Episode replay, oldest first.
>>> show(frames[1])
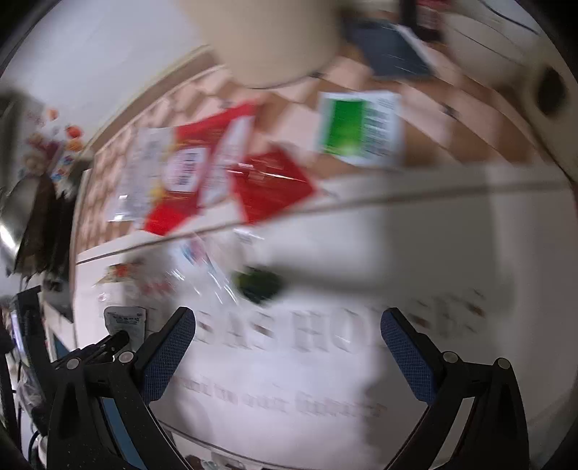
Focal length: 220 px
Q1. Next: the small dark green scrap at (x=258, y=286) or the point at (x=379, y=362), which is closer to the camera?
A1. The point at (x=379, y=362).

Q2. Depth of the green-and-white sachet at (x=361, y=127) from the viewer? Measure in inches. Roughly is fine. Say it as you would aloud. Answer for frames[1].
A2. Six inches.

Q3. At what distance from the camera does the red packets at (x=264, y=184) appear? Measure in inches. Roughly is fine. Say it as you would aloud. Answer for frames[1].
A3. Seven inches.

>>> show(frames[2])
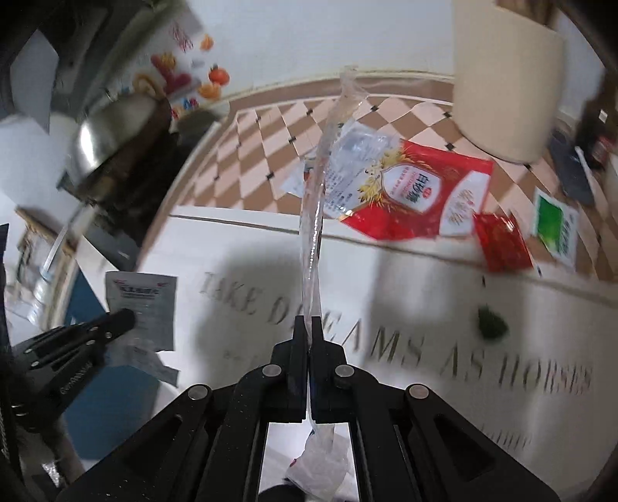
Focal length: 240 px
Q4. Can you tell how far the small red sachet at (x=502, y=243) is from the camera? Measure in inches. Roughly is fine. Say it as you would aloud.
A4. Seven inches.

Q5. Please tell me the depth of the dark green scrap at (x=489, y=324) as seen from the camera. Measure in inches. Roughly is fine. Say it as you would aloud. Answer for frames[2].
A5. Six inches.

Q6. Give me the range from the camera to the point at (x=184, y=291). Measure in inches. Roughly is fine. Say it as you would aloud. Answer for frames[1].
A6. Eight inches.

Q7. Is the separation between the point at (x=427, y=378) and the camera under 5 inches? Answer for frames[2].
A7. No.

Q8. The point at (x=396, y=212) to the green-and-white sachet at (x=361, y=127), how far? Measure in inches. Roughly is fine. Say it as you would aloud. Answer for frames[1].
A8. Three inches.

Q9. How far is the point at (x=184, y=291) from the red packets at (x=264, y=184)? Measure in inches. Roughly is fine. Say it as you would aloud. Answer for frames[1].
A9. Five inches.

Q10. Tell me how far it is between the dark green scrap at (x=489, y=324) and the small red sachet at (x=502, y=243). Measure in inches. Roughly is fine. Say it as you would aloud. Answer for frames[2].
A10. Three inches.

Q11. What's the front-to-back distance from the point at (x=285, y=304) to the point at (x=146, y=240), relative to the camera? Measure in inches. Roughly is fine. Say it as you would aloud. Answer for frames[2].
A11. Six inches.

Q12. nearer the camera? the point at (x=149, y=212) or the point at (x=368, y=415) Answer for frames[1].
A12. The point at (x=368, y=415).

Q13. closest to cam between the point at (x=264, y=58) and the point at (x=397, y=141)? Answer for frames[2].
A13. The point at (x=397, y=141).

